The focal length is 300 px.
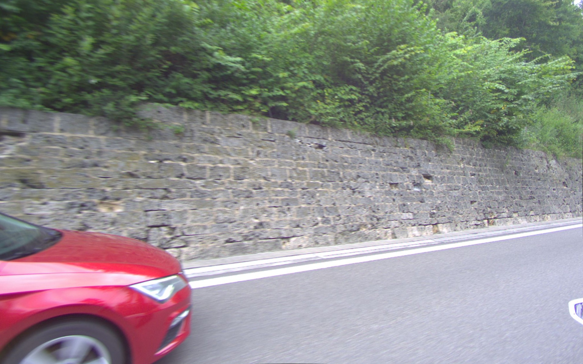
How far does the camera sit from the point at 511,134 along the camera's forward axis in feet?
39.5

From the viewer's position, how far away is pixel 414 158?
30.5 feet

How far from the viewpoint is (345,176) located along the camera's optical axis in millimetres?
7701

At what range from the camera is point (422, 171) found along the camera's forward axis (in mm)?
9382

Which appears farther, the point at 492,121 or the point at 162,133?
the point at 492,121

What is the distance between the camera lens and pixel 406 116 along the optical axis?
9.55m

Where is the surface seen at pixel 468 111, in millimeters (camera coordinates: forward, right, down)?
(9525, 5560, -2237)

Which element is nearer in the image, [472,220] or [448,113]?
[472,220]

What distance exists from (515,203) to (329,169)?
9.60m

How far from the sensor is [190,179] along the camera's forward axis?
5.65 meters

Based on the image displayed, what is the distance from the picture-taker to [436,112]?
1003 centimetres

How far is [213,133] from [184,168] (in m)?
0.93

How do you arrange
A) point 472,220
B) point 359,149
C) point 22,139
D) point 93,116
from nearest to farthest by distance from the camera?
point 22,139 < point 93,116 < point 359,149 < point 472,220

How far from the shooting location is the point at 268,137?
675 centimetres

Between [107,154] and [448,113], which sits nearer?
[107,154]

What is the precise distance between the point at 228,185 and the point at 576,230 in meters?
11.7

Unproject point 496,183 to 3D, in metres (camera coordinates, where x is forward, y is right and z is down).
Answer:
(11.77, 7.96, -0.05)

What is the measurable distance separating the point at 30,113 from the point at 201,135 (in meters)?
2.61

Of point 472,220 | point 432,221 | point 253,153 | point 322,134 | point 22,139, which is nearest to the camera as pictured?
point 22,139

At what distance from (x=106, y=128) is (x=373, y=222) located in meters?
6.23

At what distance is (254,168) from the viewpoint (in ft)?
21.0

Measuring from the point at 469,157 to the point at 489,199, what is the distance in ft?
5.46

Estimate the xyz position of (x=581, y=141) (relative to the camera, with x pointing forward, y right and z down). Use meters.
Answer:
(19.08, 18.39, -2.63)
